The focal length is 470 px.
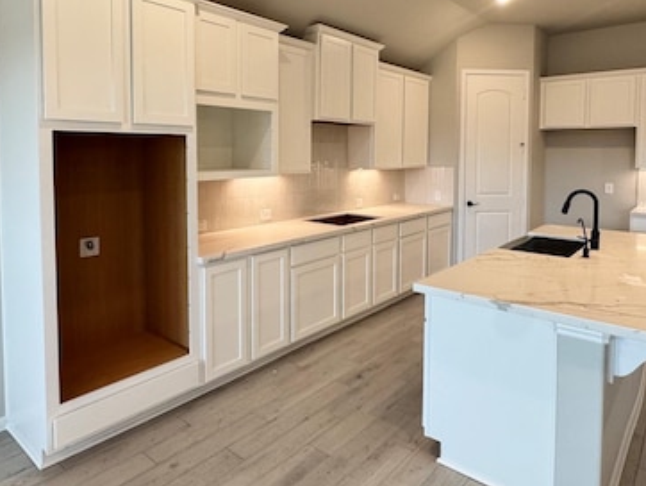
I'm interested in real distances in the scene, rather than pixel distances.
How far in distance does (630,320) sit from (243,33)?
2637mm

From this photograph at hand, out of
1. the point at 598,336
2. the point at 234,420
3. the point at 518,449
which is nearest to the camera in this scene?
the point at 598,336

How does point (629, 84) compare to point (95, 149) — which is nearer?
point (95, 149)

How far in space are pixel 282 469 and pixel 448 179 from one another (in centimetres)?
362

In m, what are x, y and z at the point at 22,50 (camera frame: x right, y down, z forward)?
(-1.38, -0.89, 2.07)

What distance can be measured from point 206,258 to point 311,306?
1065 millimetres

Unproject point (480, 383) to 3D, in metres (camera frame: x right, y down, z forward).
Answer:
(0.71, 0.61, 2.21)

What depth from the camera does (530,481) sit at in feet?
7.03

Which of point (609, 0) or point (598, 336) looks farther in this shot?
point (609, 0)

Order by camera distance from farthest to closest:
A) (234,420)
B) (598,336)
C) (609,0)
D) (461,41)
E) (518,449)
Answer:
(461,41) > (609,0) > (234,420) > (518,449) > (598,336)

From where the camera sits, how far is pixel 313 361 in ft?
11.5

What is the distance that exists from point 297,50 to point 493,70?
2.47m

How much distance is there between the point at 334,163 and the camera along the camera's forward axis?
4.57 meters

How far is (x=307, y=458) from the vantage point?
250 centimetres

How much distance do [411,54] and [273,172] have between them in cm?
249

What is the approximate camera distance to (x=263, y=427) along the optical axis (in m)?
2.75

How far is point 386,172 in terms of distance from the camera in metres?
5.25

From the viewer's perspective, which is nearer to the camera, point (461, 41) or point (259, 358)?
point (259, 358)

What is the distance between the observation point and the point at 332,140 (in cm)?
450

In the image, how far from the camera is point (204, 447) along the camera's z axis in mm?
2586

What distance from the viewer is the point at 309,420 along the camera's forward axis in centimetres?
281

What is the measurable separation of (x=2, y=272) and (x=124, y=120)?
1.06m

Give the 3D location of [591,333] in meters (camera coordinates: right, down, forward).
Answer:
(0.99, 0.32, 1.77)
